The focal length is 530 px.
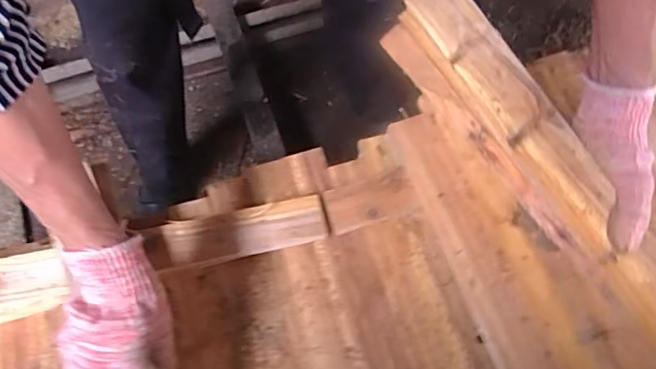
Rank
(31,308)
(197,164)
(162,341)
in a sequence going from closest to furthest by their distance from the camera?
(162,341) → (31,308) → (197,164)

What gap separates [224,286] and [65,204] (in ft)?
0.833

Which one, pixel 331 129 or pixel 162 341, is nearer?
pixel 162 341

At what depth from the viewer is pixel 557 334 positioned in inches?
21.30

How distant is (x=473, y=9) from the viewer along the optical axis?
0.520 m

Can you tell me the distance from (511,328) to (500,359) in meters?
0.035

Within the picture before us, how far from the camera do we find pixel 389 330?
61.3cm

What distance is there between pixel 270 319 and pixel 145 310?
194 millimetres

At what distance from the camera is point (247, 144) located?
1.069 metres

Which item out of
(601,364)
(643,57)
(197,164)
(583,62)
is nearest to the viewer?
(643,57)

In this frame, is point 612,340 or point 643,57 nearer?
point 643,57

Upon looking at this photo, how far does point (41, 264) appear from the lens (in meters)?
0.576

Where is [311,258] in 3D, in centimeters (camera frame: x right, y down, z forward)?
(-2.0, 9.1, 64.1)

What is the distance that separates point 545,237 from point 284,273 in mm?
296

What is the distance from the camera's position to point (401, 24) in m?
0.576

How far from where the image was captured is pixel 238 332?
0.610 m

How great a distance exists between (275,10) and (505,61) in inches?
30.16

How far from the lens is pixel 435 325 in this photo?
0.616 metres

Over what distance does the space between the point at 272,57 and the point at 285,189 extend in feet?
1.811

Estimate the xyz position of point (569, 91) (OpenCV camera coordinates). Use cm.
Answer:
(29.6, -11.4, 64.6)

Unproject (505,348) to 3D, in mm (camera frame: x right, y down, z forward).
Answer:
(186, 172, 552)

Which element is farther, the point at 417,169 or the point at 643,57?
the point at 417,169

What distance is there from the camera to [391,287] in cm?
63.4
